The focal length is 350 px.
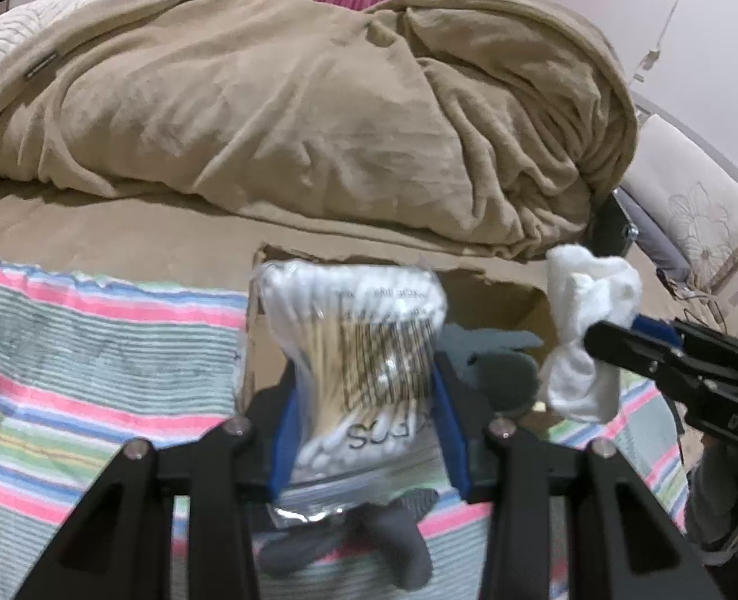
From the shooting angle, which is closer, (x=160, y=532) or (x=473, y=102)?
(x=160, y=532)

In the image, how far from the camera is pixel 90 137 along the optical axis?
240 millimetres

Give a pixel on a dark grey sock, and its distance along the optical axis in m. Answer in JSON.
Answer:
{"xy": [398, 544], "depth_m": 0.157}

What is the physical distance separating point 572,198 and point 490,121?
243 mm

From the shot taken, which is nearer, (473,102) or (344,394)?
(344,394)

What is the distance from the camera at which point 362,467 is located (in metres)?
0.10

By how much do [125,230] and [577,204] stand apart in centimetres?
67.7

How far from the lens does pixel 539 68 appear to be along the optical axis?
342 mm

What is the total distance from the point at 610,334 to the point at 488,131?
350 millimetres

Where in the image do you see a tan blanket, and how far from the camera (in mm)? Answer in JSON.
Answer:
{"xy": [313, 108], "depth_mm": 318}

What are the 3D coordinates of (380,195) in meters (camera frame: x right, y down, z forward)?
(0.013, -0.119, 0.383)

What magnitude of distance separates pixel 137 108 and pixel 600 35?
597mm

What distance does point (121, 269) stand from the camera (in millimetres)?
262

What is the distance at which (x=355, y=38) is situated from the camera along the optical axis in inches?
17.80

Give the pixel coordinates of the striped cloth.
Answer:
(59, 363)

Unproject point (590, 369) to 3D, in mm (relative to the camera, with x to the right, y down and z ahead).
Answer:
(108, 36, 143)

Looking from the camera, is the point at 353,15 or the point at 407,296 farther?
the point at 353,15

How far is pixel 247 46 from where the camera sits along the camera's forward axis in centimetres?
33.1

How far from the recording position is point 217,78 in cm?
28.0

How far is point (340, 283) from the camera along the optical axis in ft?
0.35
